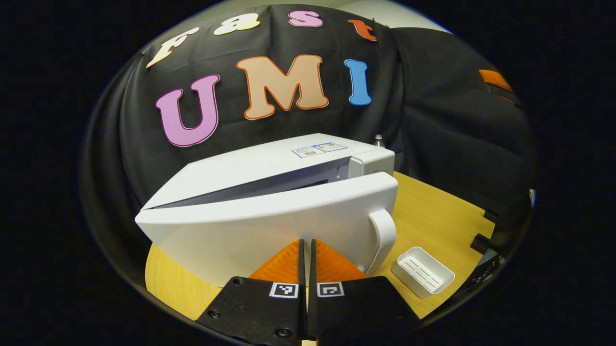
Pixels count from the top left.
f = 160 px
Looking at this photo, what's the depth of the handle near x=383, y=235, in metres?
approximately 0.126 metres
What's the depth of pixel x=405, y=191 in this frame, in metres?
approximately 0.520 metres
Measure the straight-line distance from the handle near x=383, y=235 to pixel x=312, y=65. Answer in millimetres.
approximately 703 millimetres
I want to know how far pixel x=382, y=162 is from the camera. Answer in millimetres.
approximately 218 millimetres
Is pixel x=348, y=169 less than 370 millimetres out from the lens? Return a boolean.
true
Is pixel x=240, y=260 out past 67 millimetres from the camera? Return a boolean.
true
